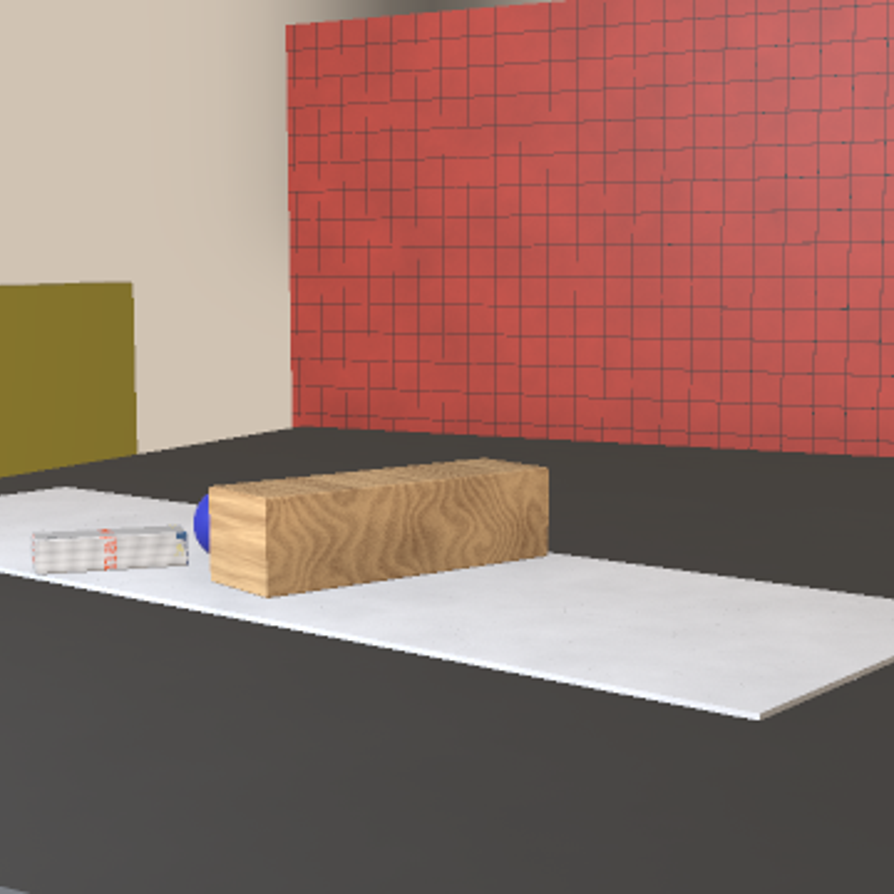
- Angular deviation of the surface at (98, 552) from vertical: 1 degree
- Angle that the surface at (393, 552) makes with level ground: 90 degrees
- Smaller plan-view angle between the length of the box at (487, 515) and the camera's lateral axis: 38 degrees
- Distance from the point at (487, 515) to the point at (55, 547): 8.8 inches
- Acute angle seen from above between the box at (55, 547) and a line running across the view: 18 degrees
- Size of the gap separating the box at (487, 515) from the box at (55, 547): 1.8 inches
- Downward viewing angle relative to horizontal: 7 degrees
